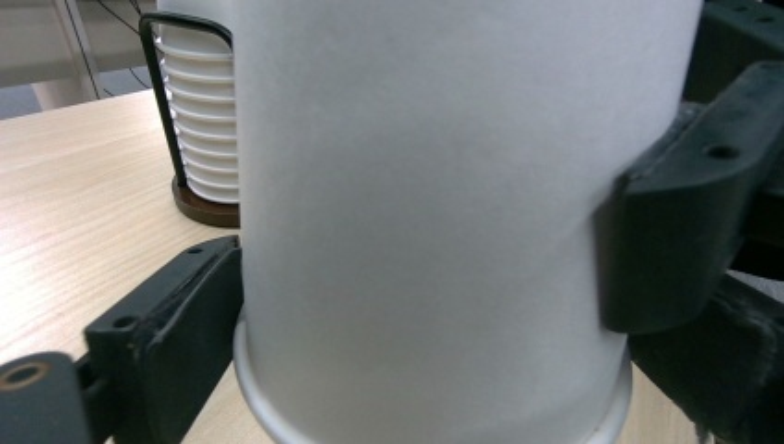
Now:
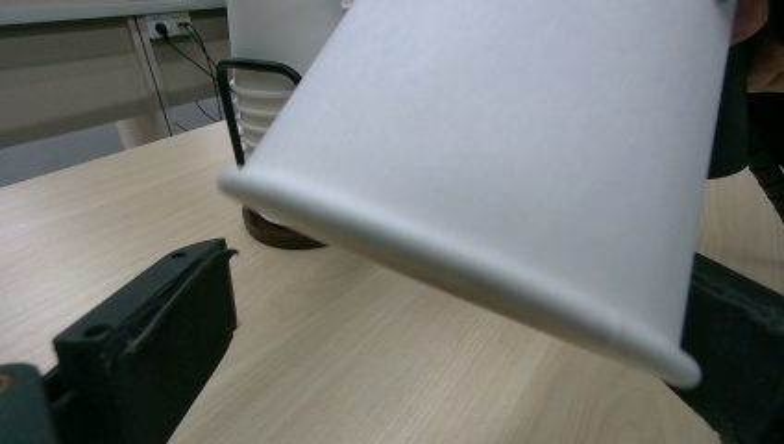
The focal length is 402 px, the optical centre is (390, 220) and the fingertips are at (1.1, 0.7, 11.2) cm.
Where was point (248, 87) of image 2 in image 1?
[176, 47]
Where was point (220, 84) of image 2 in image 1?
[144, 40]
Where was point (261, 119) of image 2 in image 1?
[191, 83]
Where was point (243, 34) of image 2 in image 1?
out of view
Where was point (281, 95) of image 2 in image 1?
[213, 57]
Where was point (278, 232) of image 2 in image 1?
[215, 209]
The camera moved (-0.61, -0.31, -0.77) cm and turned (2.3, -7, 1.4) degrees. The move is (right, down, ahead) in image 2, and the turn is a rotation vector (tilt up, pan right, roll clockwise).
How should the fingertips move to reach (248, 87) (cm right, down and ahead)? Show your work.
In image 1: (176, 47)
Lens distortion: small, but the shift is too small to rely on once the turn is undone
Estimated depth: about 24.3 cm
Right of the camera = (x - centre x) * depth / focal length = (248 - 390) * 24.3 / 402 = -8.6 cm
Down from the camera = (y - centre y) * depth / focal length = (87 - 220) * 24.3 / 402 = -8.0 cm
Offset = (right, down, depth) - fingertips = (-8.6, -8.0, 24.3) - (1.1, 0.7, 11.2) = (-9.7, -8.7, 13.1) cm
Is that point where the fingertips would close? no
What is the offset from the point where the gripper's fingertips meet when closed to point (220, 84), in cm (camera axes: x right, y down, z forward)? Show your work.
In image 1: (144, 40)
Lens distortion: small, but the shift is too small to rely on once the turn is undone
Estimated depth: about 25.2 cm
Right of the camera = (x - centre x) * depth / focal length = (220 - 390) * 25.2 / 402 = -10.7 cm
Down from the camera = (y - centre y) * depth / focal length = (84 - 220) * 25.2 / 402 = -8.5 cm
Offset = (right, down, depth) - fingertips = (-10.7, -8.5, 25.2) - (1.1, 0.7, 11.2) = (-11.8, -9.2, 14.0) cm
Is that point where the fingertips would close? no
